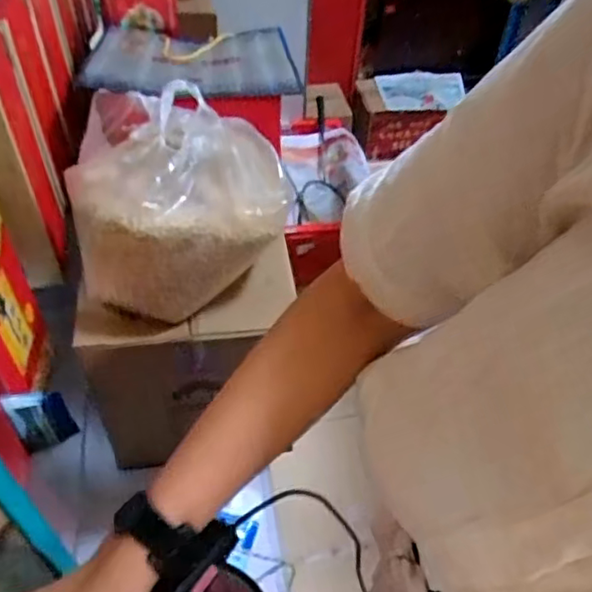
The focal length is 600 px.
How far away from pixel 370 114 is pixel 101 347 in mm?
2384

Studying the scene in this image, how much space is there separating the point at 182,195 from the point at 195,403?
0.25 m

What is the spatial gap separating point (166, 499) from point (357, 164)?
6.518ft

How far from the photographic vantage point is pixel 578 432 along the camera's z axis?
0.786 feet

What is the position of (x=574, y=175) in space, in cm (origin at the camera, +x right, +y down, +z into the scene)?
(12.3, -5.3, 26.2)

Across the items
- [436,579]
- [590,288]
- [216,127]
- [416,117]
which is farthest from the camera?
[416,117]

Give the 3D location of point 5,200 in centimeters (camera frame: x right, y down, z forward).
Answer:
(-32.8, -10.8, 67.1)

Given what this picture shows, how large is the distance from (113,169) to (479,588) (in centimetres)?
55.5

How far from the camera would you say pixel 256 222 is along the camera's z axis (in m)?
0.65

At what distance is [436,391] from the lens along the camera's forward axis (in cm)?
32.4

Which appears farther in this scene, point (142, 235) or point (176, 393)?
point (176, 393)

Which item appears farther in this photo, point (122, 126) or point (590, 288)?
point (122, 126)

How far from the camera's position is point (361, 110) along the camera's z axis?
108.39 inches

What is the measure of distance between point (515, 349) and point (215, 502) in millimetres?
232

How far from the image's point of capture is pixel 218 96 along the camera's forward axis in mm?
869

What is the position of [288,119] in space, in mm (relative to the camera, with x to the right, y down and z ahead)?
(-29, -710, 2396)

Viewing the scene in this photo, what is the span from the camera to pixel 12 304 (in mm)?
607

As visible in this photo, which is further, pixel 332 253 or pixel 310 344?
pixel 332 253

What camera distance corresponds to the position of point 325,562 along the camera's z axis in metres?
1.40

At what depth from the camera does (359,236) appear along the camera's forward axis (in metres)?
0.38

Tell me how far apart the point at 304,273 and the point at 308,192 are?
1.029 ft

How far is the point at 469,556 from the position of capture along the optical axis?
26.6cm

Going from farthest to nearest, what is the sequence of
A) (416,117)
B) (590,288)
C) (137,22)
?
(416,117), (137,22), (590,288)
